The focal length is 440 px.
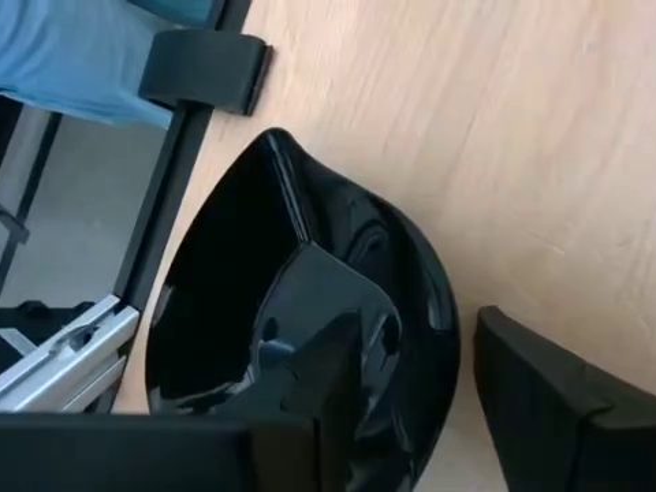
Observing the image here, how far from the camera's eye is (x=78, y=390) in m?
0.154

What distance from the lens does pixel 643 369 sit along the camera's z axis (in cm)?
8.5

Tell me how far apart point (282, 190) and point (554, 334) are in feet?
0.242

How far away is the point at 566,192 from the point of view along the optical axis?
9.6 centimetres

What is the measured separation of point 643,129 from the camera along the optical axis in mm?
89

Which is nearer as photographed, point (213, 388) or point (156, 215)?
point (213, 388)

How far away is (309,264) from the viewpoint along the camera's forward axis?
0.115 meters

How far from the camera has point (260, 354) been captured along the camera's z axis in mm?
122

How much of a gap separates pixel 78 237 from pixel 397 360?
4.980 ft

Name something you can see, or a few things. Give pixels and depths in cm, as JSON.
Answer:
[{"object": "black frame rail", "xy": [183, 152], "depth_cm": 16.5}]

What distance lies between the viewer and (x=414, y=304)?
0.092 meters

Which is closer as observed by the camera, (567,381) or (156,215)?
(567,381)

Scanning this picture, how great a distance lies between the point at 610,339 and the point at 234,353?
0.308 ft

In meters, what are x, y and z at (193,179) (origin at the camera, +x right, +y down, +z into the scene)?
(-0.047, -0.023, 0.160)

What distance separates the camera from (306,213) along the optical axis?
11.3 centimetres

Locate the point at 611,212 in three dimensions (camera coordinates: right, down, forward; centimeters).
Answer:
(6.3, -0.7, 9.1)

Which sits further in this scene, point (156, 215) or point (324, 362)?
point (156, 215)
